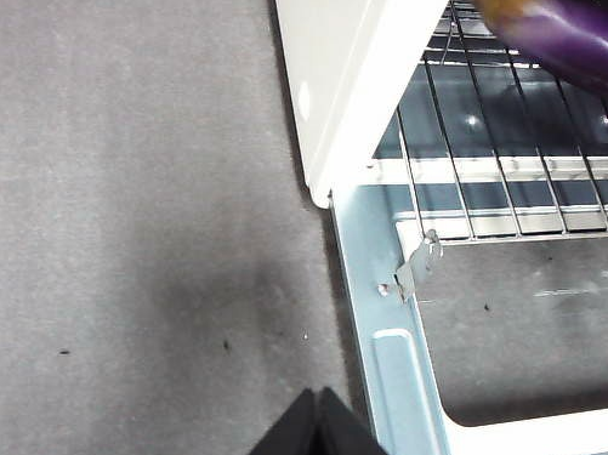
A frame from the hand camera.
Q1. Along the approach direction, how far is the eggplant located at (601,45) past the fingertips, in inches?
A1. 5.9 in from the fingertips.

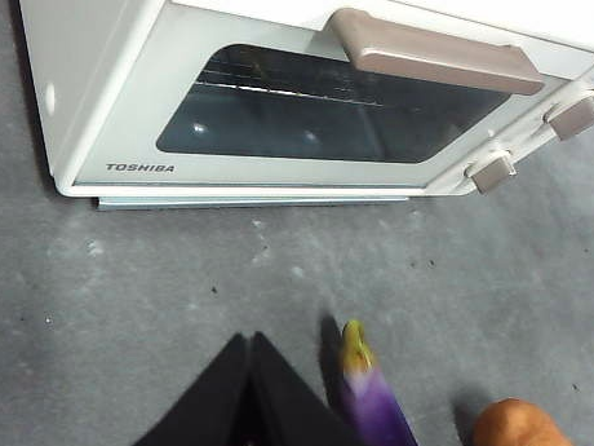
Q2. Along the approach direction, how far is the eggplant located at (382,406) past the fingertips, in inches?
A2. 7.9 in from the fingertips.

